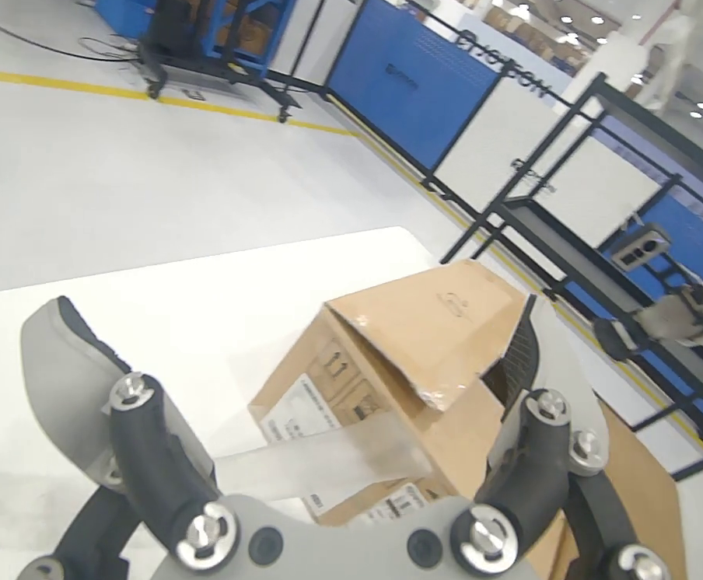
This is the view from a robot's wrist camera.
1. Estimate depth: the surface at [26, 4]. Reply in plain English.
Approximately 209 centimetres.
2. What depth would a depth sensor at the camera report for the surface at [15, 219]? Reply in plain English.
Close to 112 centimetres.
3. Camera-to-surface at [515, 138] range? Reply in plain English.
288 centimetres, roughly.
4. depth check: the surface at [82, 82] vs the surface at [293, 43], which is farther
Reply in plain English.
Farther: the surface at [293, 43]
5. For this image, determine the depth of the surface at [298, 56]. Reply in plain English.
That's 323 centimetres.
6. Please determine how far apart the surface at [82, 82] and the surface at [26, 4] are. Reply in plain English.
approx 102 centimetres
